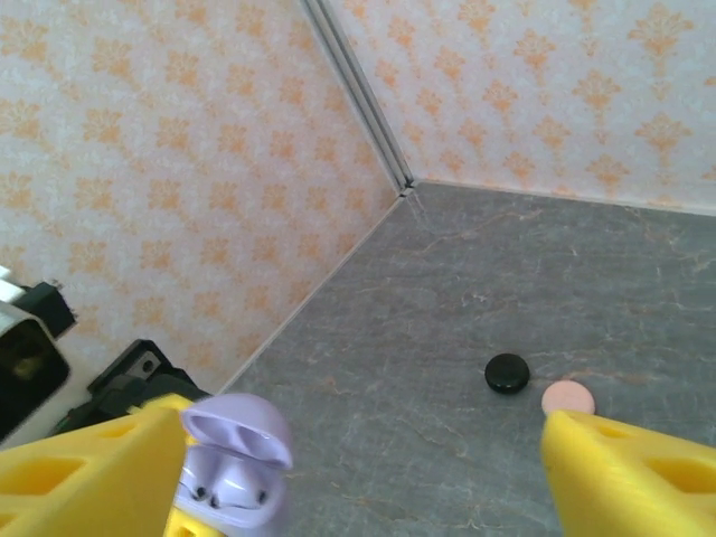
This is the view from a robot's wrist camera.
Is `depth(the lid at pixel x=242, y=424) - depth(the pink disc at pixel x=565, y=394)` negative or positive?
Negative
When the lid is pulled away from the pink disc at pixel x=565, y=394, which side of the lid goes first, left or right?
Left
If the arm reached for the image centre instead of the lid, which way would it be off from the lid, right or left?
Right
Imagine walking toward the camera from a point far beyond both objects along its line of sight. Which would you reach first, the pink disc at pixel x=565, y=394 or the lid?
The pink disc
Suppose the planner mirrors the frame horizontally. Which side, left or right, holds the pink disc at pixel x=565, y=394?
Left
